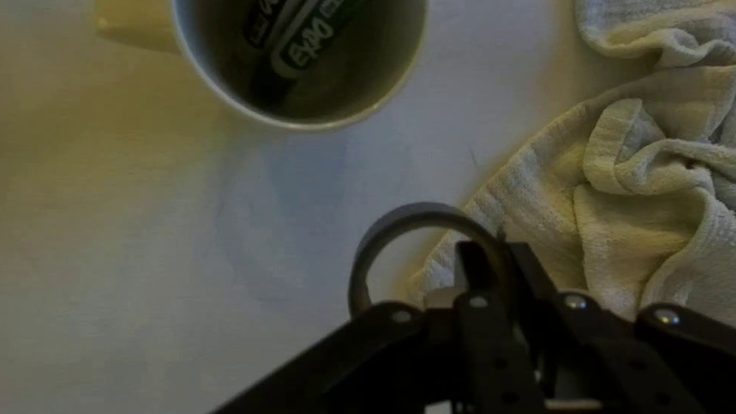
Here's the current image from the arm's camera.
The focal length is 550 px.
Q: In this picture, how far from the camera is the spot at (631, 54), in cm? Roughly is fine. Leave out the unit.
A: 29
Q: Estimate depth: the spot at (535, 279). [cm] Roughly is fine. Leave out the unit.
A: 14
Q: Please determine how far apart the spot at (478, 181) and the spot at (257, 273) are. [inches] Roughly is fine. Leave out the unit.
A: 5
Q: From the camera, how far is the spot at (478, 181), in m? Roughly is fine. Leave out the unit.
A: 0.30
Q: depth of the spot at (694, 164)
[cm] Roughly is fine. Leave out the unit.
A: 29
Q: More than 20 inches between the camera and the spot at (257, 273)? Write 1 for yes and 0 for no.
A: 0
